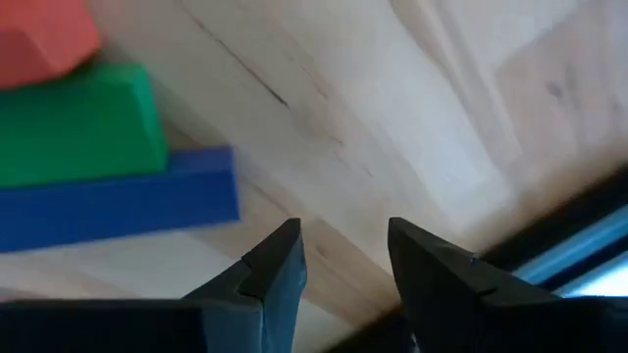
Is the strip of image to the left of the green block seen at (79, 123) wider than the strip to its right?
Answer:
No.
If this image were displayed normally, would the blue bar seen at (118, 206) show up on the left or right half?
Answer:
Left.
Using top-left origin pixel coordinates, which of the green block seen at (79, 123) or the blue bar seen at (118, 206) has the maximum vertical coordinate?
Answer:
The blue bar.
